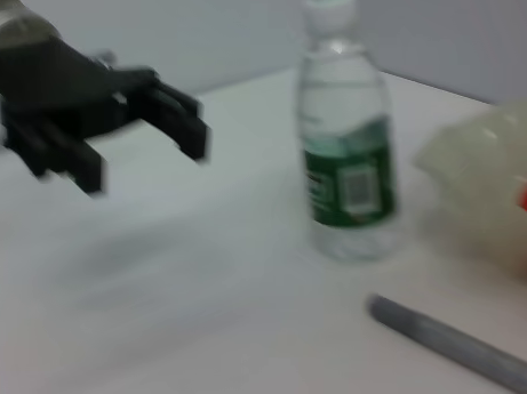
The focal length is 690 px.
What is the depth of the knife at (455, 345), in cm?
34.5
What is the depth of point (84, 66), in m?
0.39
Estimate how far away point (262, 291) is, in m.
0.45
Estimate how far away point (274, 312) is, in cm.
42.9
